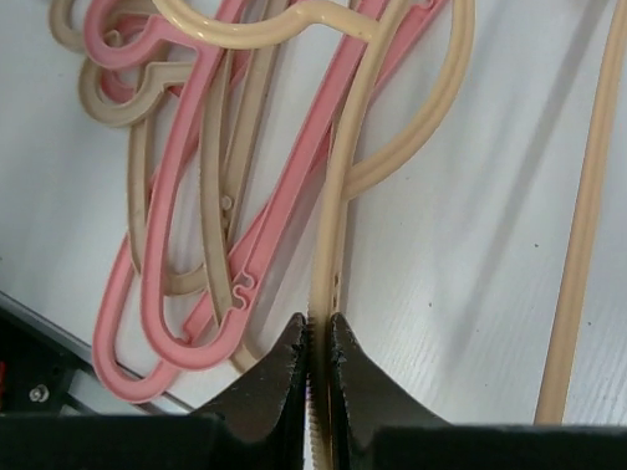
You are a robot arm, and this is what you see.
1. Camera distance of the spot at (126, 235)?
371 millimetres.
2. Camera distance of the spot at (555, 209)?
274 millimetres.
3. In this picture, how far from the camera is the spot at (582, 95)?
278 millimetres.
